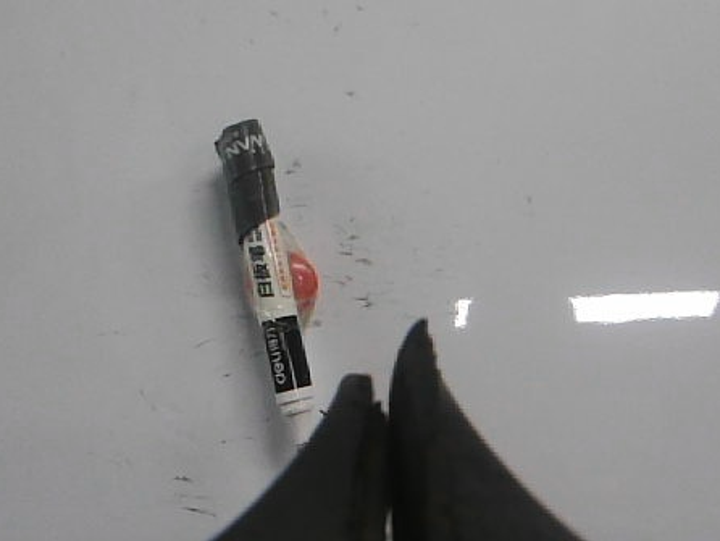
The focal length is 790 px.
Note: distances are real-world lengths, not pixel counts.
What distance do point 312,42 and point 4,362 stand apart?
0.189 metres

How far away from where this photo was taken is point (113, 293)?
1.123ft

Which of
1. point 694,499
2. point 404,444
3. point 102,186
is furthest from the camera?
point 102,186

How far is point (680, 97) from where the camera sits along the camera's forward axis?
1.115 feet

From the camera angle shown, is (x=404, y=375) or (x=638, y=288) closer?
(x=404, y=375)

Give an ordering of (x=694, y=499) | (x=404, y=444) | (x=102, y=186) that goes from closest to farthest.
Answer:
(x=404, y=444)
(x=694, y=499)
(x=102, y=186)

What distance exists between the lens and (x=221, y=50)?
0.353 meters

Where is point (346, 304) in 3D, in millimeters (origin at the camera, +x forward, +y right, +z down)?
(336, -6, 14)

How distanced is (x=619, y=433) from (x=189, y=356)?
0.592ft

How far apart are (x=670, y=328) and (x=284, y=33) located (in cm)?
21.0

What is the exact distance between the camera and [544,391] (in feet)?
1.071

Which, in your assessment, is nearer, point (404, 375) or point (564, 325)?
point (404, 375)

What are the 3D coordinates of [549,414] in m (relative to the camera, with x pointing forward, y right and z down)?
(0.325, 0.078, 0.059)

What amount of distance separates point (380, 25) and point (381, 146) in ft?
0.182

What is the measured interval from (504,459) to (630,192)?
0.125 metres

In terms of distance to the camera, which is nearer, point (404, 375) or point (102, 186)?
point (404, 375)

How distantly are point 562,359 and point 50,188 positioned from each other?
0.756 ft

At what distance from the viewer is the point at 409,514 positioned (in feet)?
0.331

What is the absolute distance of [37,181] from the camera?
35.0 cm

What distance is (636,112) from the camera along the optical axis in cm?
34.0

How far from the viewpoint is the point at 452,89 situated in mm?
345

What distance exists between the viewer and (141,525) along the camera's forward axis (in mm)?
329

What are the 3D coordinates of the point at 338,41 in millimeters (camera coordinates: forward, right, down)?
(351, -10, -102)
